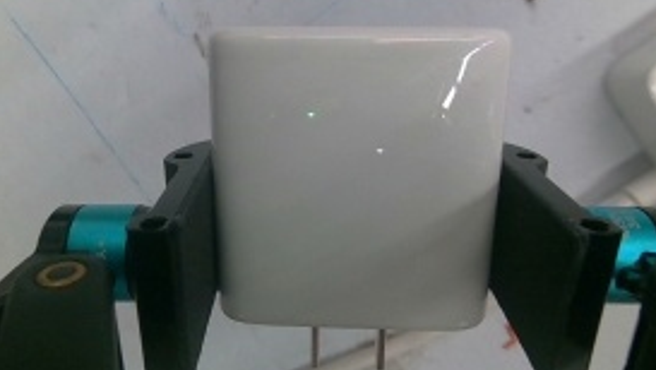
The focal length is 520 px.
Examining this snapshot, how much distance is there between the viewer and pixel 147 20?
20.4cm

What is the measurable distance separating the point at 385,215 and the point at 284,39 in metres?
0.034

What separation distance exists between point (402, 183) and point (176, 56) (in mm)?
147

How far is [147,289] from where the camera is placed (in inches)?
2.90

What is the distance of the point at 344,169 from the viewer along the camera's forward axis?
8.9 centimetres

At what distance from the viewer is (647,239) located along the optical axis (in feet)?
0.271

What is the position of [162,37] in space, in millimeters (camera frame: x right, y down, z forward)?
(-67, -59, 205)

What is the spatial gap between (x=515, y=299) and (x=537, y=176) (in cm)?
2.1

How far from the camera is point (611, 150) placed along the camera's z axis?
0.675 feet

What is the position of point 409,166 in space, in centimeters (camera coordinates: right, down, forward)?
(1.4, -0.3, 8.9)

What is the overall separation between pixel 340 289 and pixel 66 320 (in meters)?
0.047

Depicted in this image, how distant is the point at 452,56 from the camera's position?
84 mm

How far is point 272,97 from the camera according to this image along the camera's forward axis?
0.281 ft

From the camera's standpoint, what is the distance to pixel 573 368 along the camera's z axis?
0.255 feet

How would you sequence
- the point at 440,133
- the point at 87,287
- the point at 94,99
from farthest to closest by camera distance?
the point at 94,99, the point at 440,133, the point at 87,287

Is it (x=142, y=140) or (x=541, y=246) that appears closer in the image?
(x=541, y=246)

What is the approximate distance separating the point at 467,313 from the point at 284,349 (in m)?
0.147

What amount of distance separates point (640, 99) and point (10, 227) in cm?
25.5

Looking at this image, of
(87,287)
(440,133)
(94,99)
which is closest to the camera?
(87,287)

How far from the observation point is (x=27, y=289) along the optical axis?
6.5cm

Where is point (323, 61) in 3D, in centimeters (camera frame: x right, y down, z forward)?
(-0.1, -2.0, 8.4)

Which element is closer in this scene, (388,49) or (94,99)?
(388,49)
